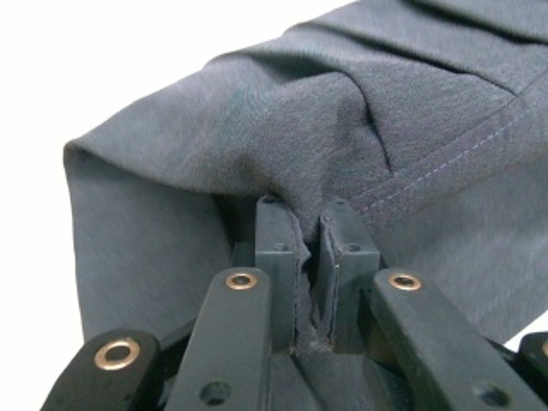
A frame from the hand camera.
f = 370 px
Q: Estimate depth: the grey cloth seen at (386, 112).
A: roughly 12.3 centimetres
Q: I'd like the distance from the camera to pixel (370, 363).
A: roughly 7.4 centimetres
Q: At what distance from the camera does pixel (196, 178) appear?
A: roughly 12.9 centimetres
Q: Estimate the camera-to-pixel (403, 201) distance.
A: roughly 12.8 centimetres
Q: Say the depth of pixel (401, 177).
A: roughly 12.8 centimetres
